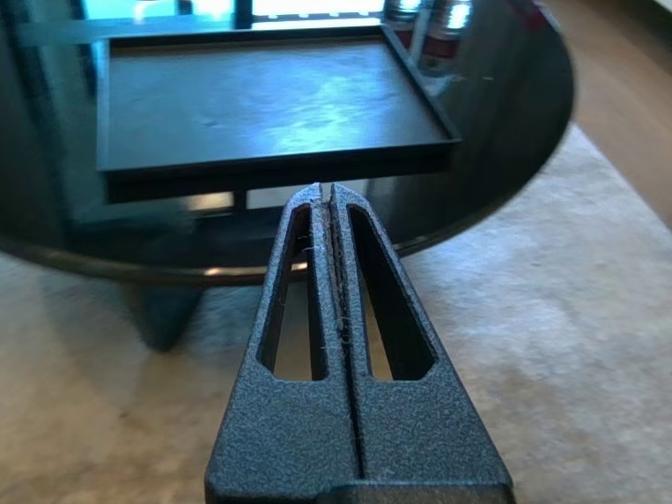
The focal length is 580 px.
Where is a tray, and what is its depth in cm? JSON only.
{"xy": [243, 110], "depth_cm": 62.0}
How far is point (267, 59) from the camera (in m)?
0.692
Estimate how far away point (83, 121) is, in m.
0.604
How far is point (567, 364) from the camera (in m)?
0.943
